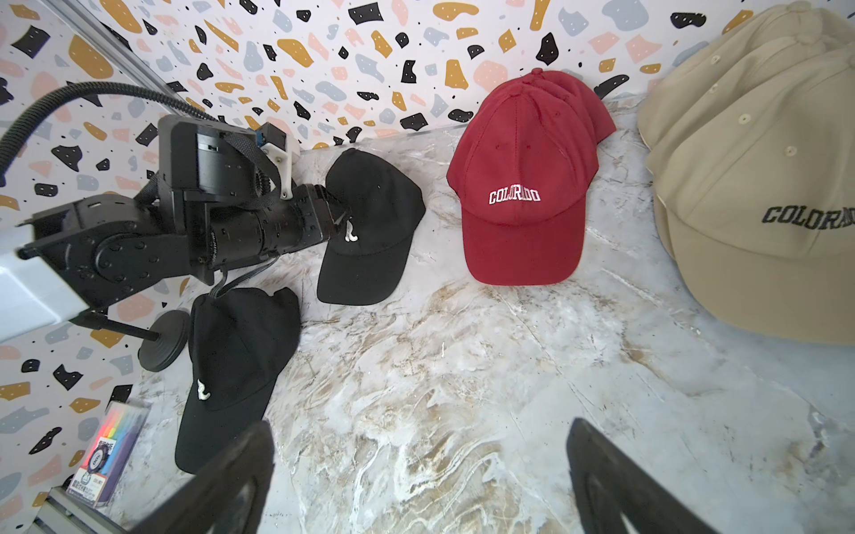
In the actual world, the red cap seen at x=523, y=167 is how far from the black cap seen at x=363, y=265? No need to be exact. 0.28 metres
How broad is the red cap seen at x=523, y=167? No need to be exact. 0.19 metres
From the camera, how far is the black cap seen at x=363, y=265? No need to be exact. 0.49 metres
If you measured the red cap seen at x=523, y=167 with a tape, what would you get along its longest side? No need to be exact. 0.31 metres
